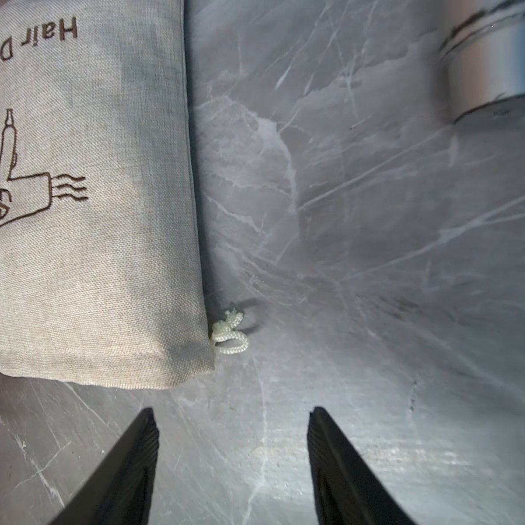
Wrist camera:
> Tell me the distance from the viewpoint to the drawn-up beige bag near 88,294. Measure in inches. Digits only.
5.8
> lateral delta fingertips to the drawn-up beige bag near 88,294
Measure in inches.
2.9 to the left
> How far above or below the gripper's pointing line is the drawn-up beige bag near 88,294 in the wrist camera image, in inches?
0.2 up
